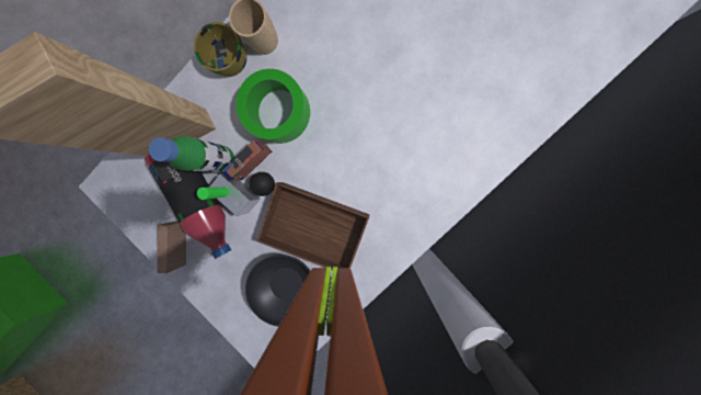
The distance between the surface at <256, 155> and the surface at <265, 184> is 0.050m.
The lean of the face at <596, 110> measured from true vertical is 0 degrees.
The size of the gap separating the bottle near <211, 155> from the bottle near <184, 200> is 0.007m.
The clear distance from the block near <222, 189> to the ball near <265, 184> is 0.007m.
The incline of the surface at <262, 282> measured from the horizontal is 34 degrees.
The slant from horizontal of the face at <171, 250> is 88 degrees.
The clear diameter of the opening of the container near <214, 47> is 0.070m.
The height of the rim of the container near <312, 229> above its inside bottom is 0.032m.
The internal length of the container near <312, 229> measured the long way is 0.158m.
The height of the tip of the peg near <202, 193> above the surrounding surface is 0.055m.
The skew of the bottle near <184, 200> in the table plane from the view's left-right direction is 61 degrees.
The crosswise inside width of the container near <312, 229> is 0.100m.
